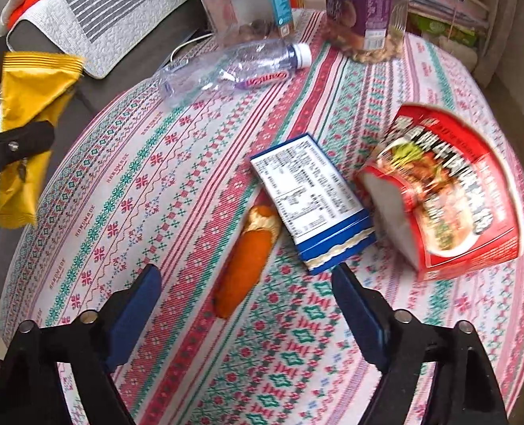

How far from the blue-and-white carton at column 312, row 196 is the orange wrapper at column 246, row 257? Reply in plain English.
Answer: The actual distance between the orange wrapper at column 246, row 257 and the blue-and-white carton at column 312, row 196 is close to 63mm.
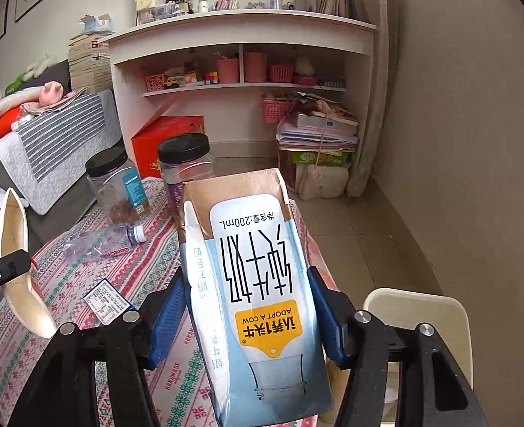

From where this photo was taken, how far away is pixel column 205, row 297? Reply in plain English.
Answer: Measured from the camera, pixel column 205, row 297 is 94mm away.
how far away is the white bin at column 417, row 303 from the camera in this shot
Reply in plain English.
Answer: The white bin at column 417, row 303 has a depth from the camera of 313mm.
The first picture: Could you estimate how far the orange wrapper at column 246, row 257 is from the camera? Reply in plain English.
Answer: The camera is separated from the orange wrapper at column 246, row 257 by 165mm.
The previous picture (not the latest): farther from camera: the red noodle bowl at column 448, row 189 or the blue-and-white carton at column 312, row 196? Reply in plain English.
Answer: Measured from the camera, the farther of the red noodle bowl at column 448, row 189 and the blue-and-white carton at column 312, row 196 is the blue-and-white carton.
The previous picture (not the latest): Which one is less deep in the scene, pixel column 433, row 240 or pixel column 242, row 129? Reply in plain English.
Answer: Between pixel column 433, row 240 and pixel column 242, row 129, the one closer to the camera is pixel column 433, row 240.
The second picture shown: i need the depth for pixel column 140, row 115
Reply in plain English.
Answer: The camera is separated from pixel column 140, row 115 by 903mm.
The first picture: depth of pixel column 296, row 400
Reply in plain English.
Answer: The camera sees pixel column 296, row 400 at a depth of 131mm.
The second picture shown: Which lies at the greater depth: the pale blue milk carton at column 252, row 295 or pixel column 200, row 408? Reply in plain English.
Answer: Of the two, the pale blue milk carton at column 252, row 295 and pixel column 200, row 408, the farther is pixel column 200, row 408.
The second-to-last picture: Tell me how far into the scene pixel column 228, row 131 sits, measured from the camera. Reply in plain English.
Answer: The distance from the camera to pixel column 228, row 131 is 239mm.
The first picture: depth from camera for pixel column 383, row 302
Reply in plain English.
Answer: The range from the camera to pixel column 383, row 302 is 79mm.
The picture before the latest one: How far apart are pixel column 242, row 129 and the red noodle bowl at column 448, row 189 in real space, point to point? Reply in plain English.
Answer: The real-world distance between pixel column 242, row 129 and the red noodle bowl at column 448, row 189 is approximately 194mm.
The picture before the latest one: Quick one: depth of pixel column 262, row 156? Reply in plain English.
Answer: Seen from the camera, pixel column 262, row 156 lies at a depth of 198mm.
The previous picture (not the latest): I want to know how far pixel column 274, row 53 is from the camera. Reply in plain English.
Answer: Measured from the camera, pixel column 274, row 53 is 235mm away.
